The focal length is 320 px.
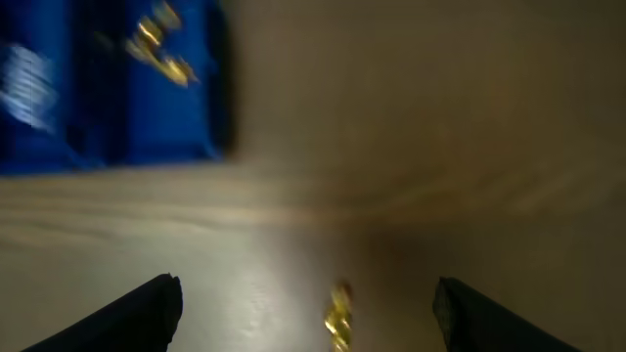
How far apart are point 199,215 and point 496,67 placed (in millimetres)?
313

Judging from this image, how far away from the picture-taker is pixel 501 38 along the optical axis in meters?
0.313

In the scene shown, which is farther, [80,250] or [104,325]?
[80,250]

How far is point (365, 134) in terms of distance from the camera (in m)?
0.295

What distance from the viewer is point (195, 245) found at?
277 mm

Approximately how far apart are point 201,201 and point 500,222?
0.271 metres

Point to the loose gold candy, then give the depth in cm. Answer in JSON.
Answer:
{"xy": [339, 320], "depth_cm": 27.6}

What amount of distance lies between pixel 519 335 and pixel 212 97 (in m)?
0.276

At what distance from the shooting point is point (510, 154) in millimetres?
301

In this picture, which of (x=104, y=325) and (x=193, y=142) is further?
(x=193, y=142)

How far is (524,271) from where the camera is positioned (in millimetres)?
289

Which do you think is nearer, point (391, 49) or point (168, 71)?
point (168, 71)

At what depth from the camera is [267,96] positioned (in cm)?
29.5

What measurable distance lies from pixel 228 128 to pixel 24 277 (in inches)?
8.27

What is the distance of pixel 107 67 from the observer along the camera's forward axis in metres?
0.251

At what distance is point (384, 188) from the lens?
0.291 metres

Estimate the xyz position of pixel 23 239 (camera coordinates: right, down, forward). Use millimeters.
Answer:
(-244, 51, 270)

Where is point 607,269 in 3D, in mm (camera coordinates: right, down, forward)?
(273, 83, 294)
